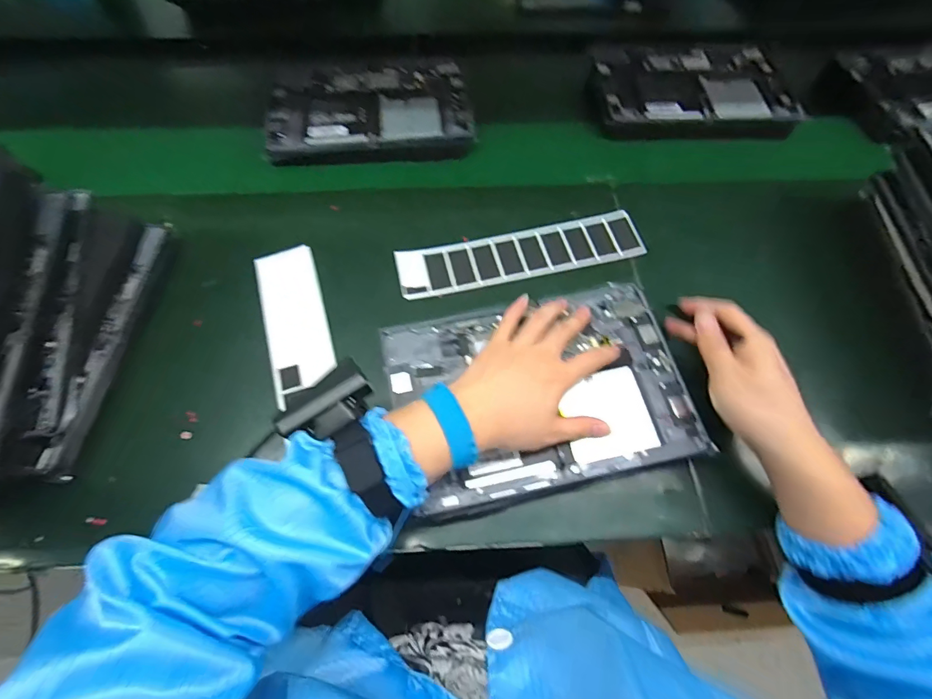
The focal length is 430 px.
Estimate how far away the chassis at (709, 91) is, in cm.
58.4
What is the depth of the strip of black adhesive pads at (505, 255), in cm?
47.3
